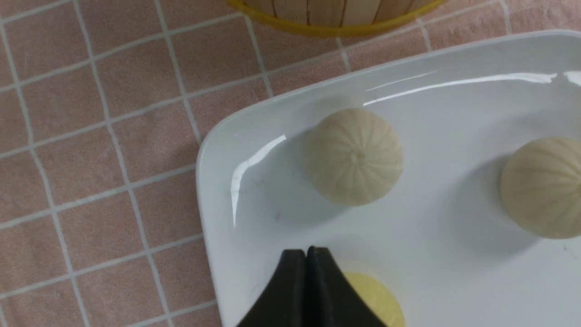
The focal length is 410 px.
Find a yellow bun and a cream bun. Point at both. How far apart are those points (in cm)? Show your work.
Yellow bun: at (377, 300), depth ≈ 20.1 cm
Cream bun: at (354, 156), depth ≈ 19.2 cm
Gap in the image plane ≈ 7.1 cm
Depth gap = 20.1 − 19.2 = 0.9 cm
Total distance = √(gap in the image plane² + depth gap²) = √(7.1² + 0.9²) = 7.2 cm
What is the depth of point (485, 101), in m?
0.242
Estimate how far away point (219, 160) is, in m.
0.224
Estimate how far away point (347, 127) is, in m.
0.198
